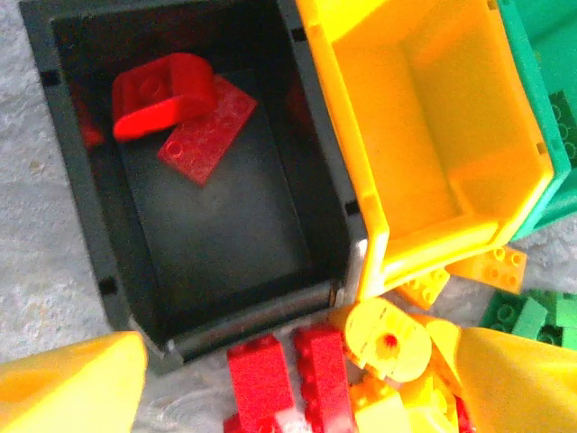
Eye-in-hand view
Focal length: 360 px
Comparing the black bin at (x=201, y=268) and the green container at (x=539, y=26), the object at the smaller distance from the gripper's fingertips is the black bin.
Between the yellow container at (x=444, y=149) and the red lego at (x=169, y=90), the object the gripper's fingertips would have to travel farther to reach is the yellow container.
